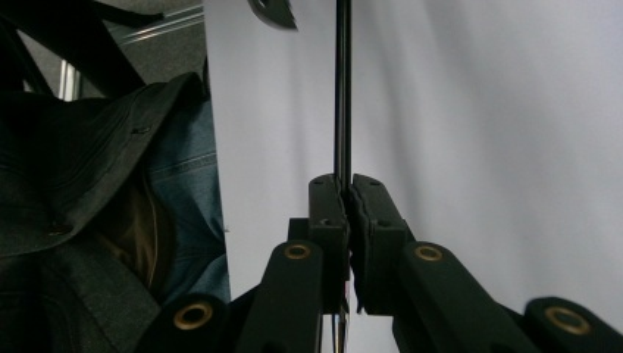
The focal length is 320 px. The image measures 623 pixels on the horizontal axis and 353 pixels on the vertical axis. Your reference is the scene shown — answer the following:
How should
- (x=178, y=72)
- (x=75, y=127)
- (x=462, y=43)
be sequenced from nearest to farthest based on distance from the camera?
(x=462, y=43) → (x=75, y=127) → (x=178, y=72)

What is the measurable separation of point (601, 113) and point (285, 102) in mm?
169

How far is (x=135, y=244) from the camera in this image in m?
0.261

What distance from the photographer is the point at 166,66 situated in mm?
1011

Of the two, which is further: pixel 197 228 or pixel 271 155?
pixel 197 228

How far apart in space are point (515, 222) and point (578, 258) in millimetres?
29

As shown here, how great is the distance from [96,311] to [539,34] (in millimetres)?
343

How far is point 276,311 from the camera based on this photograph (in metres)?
0.053

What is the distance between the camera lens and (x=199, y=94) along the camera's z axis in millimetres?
328

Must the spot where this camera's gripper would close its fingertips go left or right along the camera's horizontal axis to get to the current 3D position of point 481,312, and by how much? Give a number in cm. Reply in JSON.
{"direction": "right", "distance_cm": 1.9}

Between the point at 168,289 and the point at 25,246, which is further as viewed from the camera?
the point at 168,289

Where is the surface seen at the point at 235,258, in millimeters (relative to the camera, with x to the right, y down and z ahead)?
(-41, 45, 177)

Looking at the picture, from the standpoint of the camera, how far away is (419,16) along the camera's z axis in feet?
0.656

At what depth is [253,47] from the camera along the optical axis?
218 mm

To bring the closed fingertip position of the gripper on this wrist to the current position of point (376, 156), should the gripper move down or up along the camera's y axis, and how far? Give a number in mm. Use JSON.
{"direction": "up", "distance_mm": 20}

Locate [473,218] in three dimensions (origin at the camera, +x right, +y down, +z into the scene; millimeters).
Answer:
(82, 20, 159)

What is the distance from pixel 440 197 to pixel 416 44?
9.6 centimetres

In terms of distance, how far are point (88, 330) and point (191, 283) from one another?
0.083 metres

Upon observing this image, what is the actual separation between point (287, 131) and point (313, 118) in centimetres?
1.8

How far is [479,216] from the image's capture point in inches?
6.25

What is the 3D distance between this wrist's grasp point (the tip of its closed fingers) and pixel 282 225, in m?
0.072

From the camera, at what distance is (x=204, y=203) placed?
0.301 metres

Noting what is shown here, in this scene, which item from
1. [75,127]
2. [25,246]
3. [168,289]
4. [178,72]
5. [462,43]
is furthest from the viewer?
[178,72]

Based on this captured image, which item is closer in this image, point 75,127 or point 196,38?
point 75,127

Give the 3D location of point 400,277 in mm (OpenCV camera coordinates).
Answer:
(19, 21, 68)

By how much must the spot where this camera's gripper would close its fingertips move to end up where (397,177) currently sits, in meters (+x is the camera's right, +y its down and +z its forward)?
(0.038, -0.008, 0.061)

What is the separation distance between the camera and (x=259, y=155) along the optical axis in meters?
0.193
